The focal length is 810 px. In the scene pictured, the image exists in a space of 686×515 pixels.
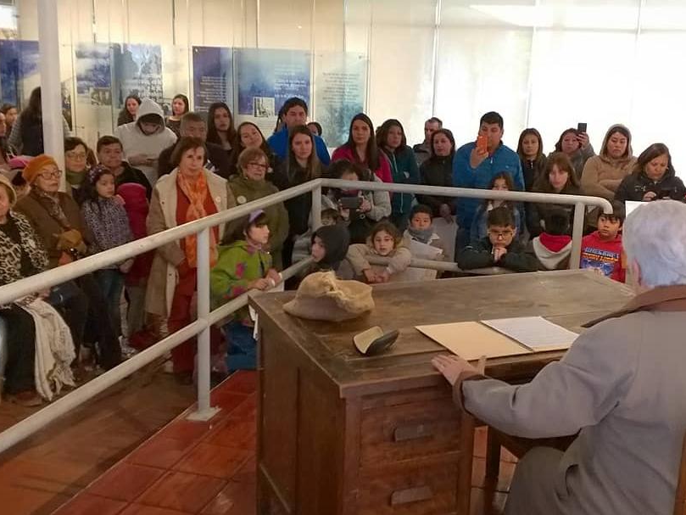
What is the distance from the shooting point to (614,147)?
5.23 meters

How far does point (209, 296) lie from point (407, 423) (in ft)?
4.91

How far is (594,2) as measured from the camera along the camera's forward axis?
7834 millimetres

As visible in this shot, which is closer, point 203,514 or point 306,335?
point 306,335

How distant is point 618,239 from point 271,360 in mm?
2266

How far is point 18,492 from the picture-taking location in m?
2.91

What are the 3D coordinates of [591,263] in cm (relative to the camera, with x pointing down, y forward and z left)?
(3, 403, -125)

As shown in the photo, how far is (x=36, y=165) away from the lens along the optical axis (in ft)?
12.7

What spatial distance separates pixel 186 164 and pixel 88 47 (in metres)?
3.19

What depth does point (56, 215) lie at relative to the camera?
3887 mm

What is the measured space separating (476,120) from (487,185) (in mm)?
3668

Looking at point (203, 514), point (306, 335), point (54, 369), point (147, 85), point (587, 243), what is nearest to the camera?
point (306, 335)

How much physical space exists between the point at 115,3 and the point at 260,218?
4.02 m

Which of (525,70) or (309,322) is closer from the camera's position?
(309,322)

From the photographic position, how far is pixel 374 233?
13.8 feet

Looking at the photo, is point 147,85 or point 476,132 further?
point 476,132

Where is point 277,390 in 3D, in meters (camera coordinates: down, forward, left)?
(0.39, 2.41, 0.19)

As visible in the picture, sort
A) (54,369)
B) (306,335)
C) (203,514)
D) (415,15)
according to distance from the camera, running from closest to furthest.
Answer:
1. (306,335)
2. (203,514)
3. (54,369)
4. (415,15)

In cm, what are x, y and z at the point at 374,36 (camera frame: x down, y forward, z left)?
(-236, 869, -34)

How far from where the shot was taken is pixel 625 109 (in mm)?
7890

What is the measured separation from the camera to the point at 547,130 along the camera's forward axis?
27.0 feet

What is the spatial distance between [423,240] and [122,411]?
1.88 meters

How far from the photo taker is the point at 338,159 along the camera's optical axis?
4901mm
